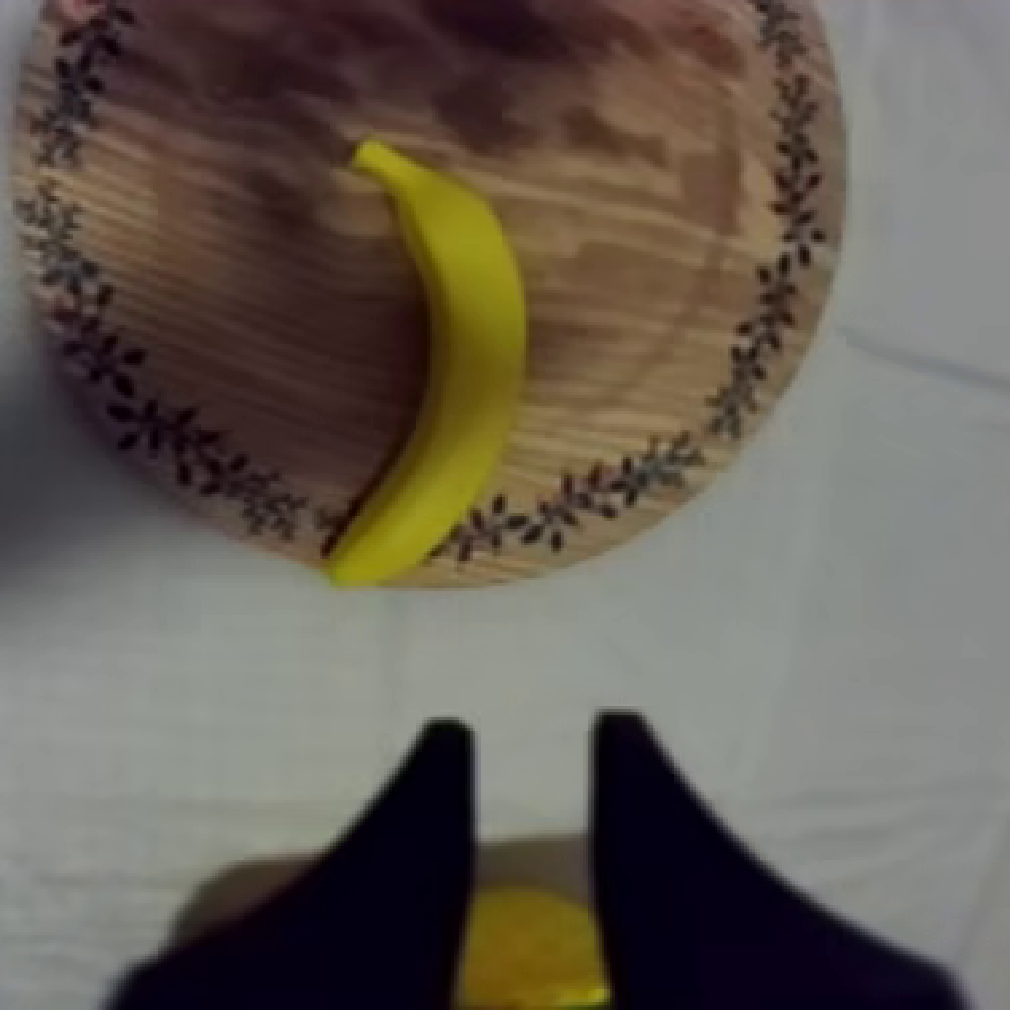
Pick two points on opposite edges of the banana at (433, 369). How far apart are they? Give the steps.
Actual size ≈ 12.5 cm
Endpoints: (423, 562), (444, 175)
Size in the image = sqrt((444 - 423)^2 + (562 - 175)^2) = 388 px
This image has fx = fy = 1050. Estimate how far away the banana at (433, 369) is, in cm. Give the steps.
Depth = focal length * actual size / size in the image = 1050 * 12.5 / 388 = 33.8 cm
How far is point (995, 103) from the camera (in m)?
0.417
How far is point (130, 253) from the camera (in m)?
0.306
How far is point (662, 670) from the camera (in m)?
0.426
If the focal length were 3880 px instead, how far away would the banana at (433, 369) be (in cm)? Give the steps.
Depth = focal length * actual size / size in the image = 3880 * 12.5 / 388 = 125.0 cm
